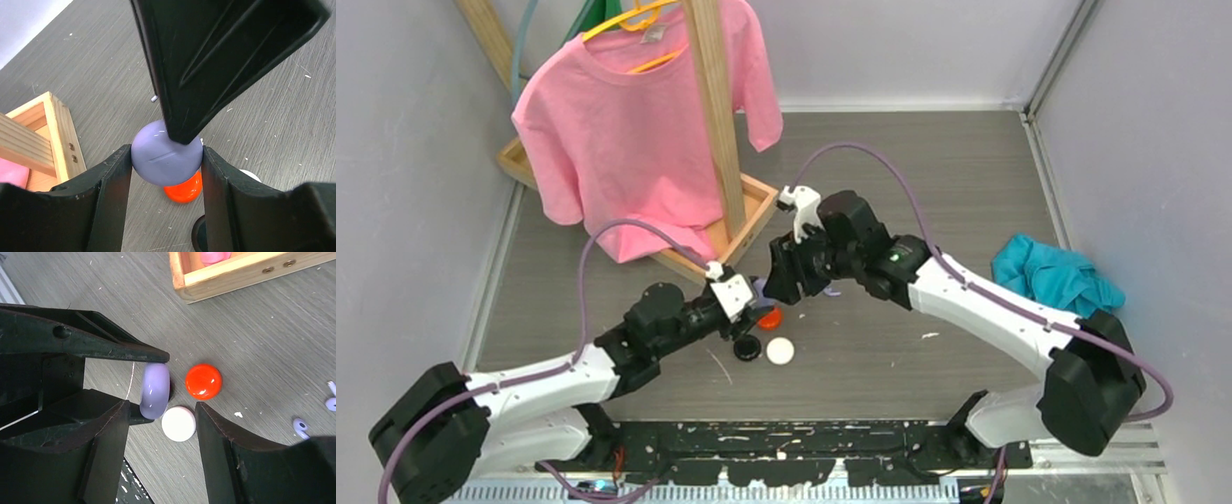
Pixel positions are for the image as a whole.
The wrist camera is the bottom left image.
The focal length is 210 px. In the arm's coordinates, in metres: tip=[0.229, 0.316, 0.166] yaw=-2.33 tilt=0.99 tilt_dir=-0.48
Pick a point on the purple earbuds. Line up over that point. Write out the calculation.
Purple earbuds: at (300, 427)
Spot straight below the gripper: (162, 405)
Offset right in the picture ≈ 0.111 m
Offset up in the picture ≈ -0.031 m
Picture right, in the arm's axes = (cos(yaw), sin(yaw)) = (cos(-2.33), sin(-2.33)) = (-0.688, -0.725)
Picture up, in the arm's axes = (-sin(yaw), cos(yaw)) = (0.725, -0.688)
Move = offset right × picture right + offset up × picture up = 0.111 × (-0.688, -0.725) + (-0.031) × (0.725, -0.688) = (-0.099, -0.059) m
Target = tip + move = (0.229, 0.316) + (-0.099, -0.059) = (0.130, 0.257) m
Length of the move = √((-0.099)² + (-0.059)²) = 0.115 m
Lined up already (within 0.02 m)? 0.115 ≥ 0.02, so no
